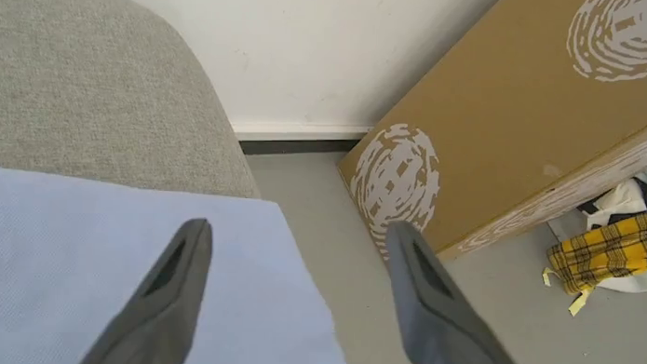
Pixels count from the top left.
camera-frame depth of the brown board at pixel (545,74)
~58.7 centimeters

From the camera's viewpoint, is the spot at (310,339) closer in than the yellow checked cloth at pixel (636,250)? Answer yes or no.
yes

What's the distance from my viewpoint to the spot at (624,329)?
~112.1 centimeters

